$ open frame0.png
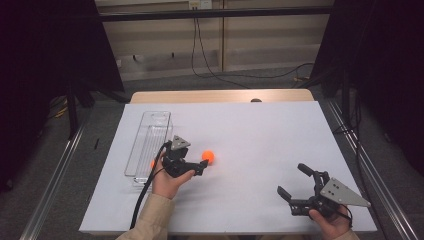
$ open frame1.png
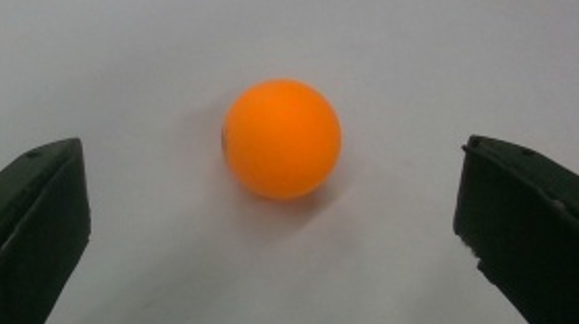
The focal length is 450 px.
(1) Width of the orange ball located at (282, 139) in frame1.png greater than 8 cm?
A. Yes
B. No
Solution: B
